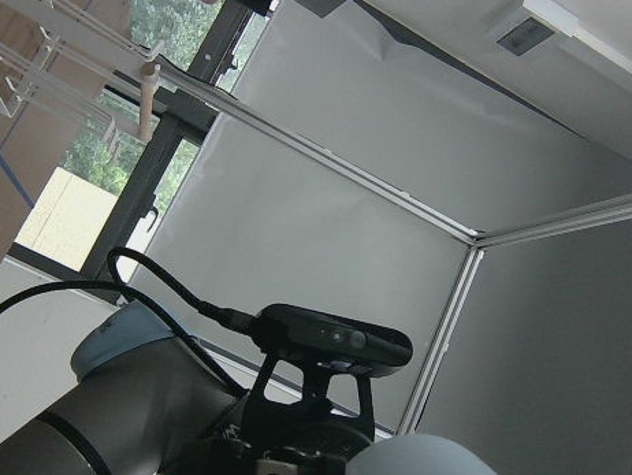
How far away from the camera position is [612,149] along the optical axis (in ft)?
10.739

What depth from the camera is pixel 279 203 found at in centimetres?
274.2

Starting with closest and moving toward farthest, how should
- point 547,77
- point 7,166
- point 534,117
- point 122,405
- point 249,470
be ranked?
point 249,470, point 122,405, point 7,166, point 547,77, point 534,117

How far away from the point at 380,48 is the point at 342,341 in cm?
286.7

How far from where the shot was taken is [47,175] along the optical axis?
1222mm

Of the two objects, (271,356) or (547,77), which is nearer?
(271,356)

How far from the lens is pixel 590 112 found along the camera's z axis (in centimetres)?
304.8

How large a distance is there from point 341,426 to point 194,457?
0.130 meters

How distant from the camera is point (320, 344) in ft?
1.131

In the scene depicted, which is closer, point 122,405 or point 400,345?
point 400,345

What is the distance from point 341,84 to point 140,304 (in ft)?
8.657

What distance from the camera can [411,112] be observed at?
3041 mm

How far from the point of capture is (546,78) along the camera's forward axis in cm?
295.7

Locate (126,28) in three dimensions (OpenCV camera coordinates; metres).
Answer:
(-0.371, -0.410, 1.246)

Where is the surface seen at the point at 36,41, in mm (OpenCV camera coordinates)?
(-356, -249, 804)

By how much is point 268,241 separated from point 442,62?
1251 millimetres

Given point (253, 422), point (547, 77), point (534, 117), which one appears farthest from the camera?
point (534, 117)

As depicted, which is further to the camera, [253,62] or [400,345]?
[253,62]

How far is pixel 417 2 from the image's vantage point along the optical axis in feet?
9.310

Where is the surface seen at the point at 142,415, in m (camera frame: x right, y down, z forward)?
(-0.113, 0.116, 0.410)

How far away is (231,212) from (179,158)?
364 millimetres

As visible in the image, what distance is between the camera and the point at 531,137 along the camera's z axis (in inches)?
125.18

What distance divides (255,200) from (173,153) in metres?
0.425
